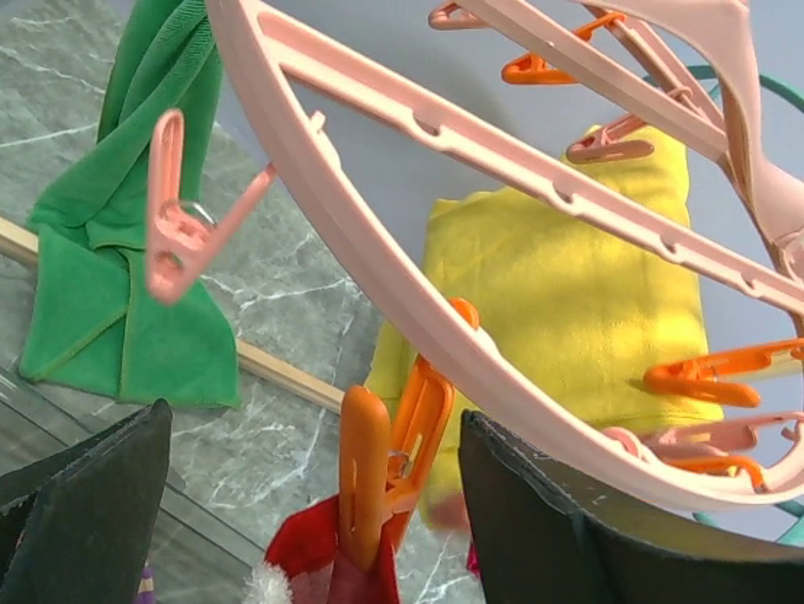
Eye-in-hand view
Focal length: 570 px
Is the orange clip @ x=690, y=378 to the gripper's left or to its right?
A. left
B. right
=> B
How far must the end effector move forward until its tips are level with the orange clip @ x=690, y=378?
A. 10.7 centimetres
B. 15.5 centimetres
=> A
